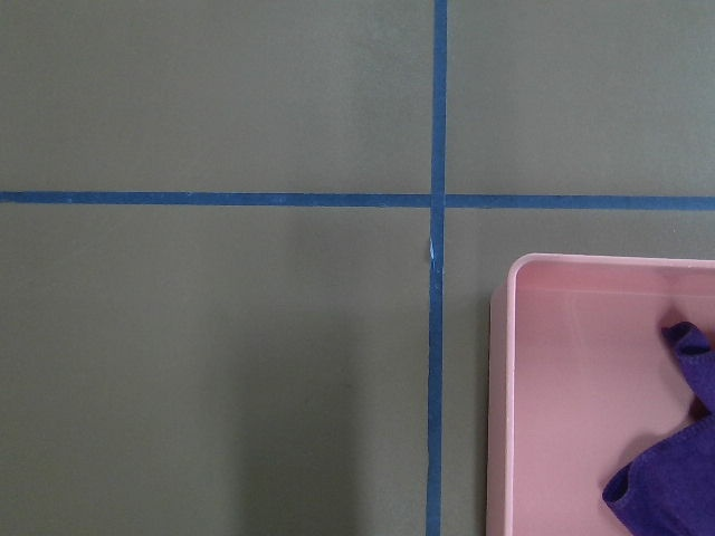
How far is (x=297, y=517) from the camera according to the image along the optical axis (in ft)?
1.216

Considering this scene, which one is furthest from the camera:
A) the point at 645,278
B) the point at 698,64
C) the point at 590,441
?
the point at 698,64

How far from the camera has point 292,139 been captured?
402 millimetres

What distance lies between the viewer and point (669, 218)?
1.234 feet

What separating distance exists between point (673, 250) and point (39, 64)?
0.518 metres

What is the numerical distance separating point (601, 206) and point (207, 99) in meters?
0.313

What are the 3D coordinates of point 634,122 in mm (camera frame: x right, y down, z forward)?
(205, -108, 385)

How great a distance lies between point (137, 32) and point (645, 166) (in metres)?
0.411

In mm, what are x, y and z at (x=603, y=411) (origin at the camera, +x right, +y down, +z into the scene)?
(173, 102, 364)

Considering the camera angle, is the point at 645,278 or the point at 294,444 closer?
the point at 645,278

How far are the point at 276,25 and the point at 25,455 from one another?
38.5cm

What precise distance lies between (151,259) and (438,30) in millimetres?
286

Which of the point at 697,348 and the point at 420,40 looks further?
the point at 420,40

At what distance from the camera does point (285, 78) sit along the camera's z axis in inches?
16.07

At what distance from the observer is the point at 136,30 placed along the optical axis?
42.2cm

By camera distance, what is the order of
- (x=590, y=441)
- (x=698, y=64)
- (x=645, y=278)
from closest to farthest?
(x=645, y=278)
(x=590, y=441)
(x=698, y=64)

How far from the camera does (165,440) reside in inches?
15.08

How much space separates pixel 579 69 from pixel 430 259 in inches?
7.26

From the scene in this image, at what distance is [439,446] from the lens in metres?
0.370

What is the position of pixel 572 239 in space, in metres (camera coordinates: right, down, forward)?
(0.157, -0.020, 0.380)

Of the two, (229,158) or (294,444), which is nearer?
(294,444)

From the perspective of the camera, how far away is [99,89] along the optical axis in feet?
1.371

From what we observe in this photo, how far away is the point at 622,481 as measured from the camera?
14.03 inches
